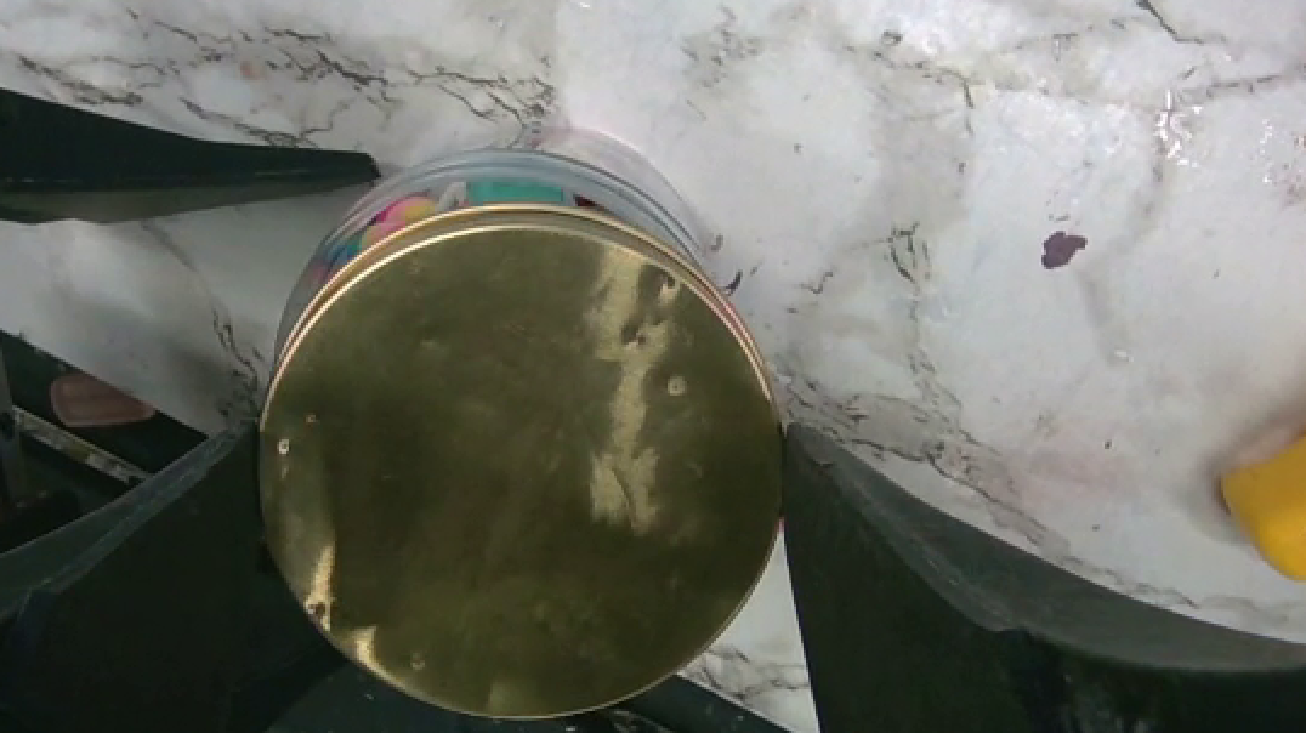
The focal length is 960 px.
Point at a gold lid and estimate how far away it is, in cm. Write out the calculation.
Position in the image: (520, 433)
Edges: (260, 462), (778, 462)
Span in the image = 778 - 260 = 518 px
True span ≈ 7.8 cm
Depth = focal length * true span / span in the image = 960 * 7.8 / 518 = 14.5 cm
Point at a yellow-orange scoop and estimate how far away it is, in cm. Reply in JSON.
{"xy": [1280, 498], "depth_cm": 20.2}
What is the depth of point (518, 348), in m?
0.140
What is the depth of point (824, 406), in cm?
22.5
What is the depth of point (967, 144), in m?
0.206
